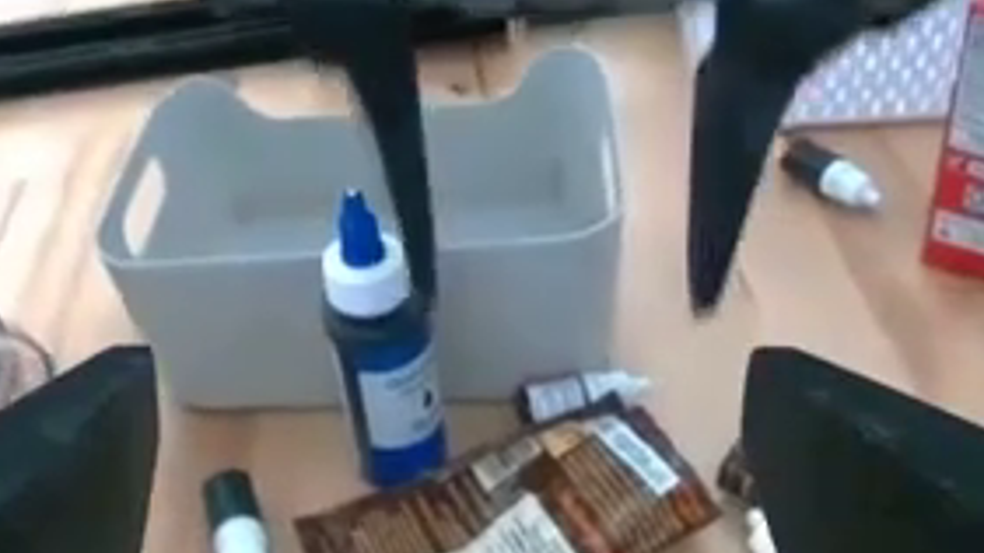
The blue bottle seen at [372, 309]: how wide?
[A] 1.9 cm
[B] 1.1 cm
[C] 3.2 cm
C
Range to the blue bottle seen at [372, 309]?
[A] 66.0 cm
[B] 36.1 cm
[C] 10.8 cm
[D] 19.7 cm
B
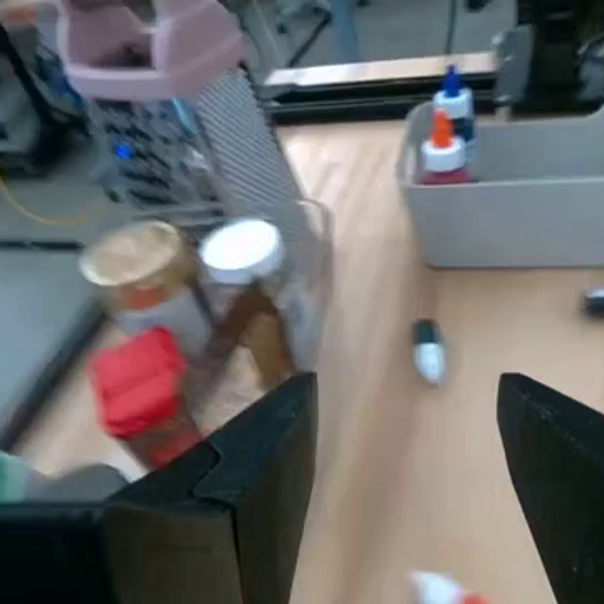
The red bottle seen at [445, 148]: how wide?
[A] 4.7 cm
[B] 2.9 cm
B
Range to the red bottle seen at [445, 148]?
[A] 37.4 cm
[B] 20.6 cm
[C] 68.1 cm
A
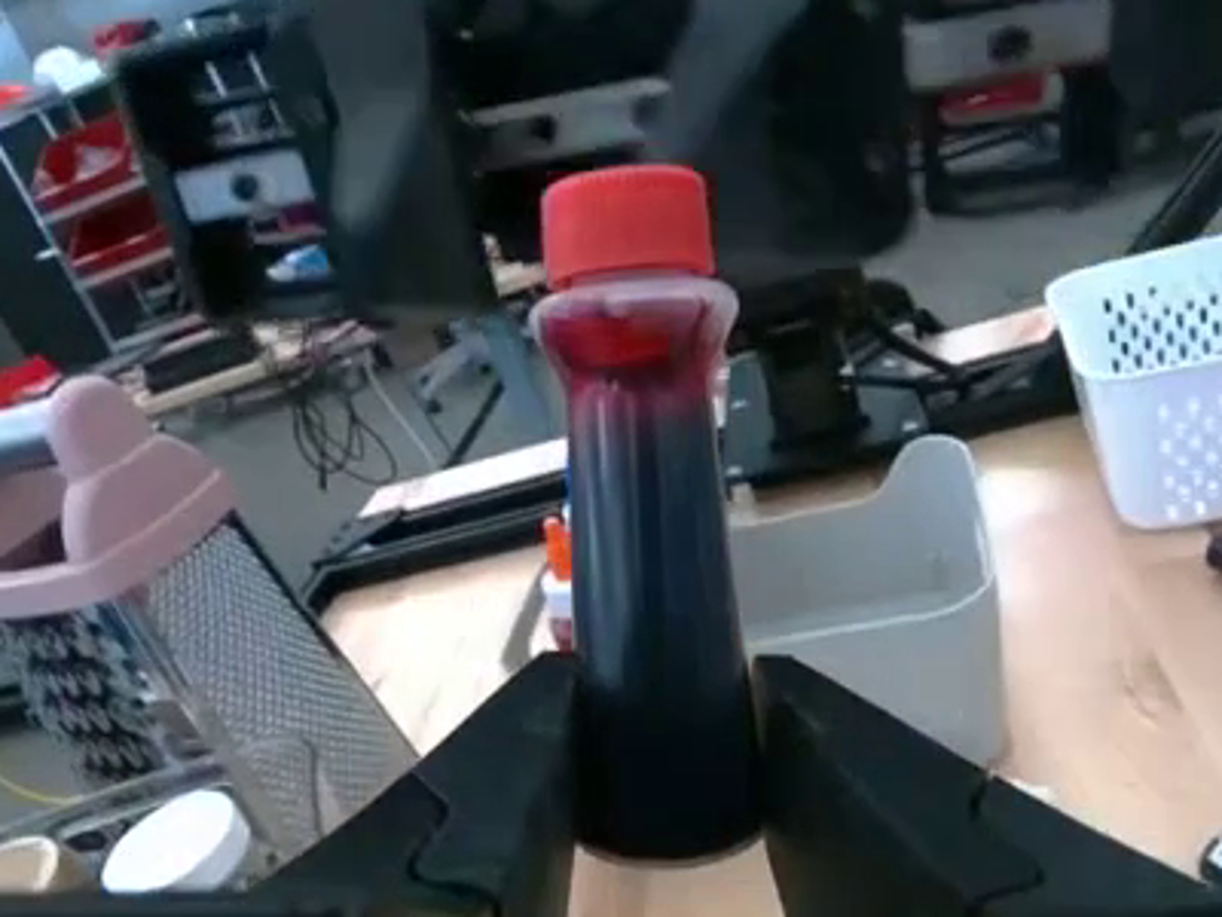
Range to the red cap seen at [621, 209]?
[A] 4.5 cm
[B] 9.4 cm
B
